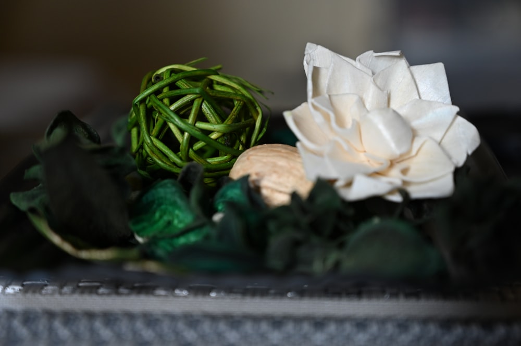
| the cream seed pod @ (x=273, y=172) width estimate | 23 millimetres |
| breadth of the white flower @ (x=380, y=126) | 48 millimetres |
| width of the green twig ball @ (x=193, y=120) in scene | 42 millimetres |
| sensor-to-cream seed pod @ (x=273, y=172) distance | 243 millimetres |
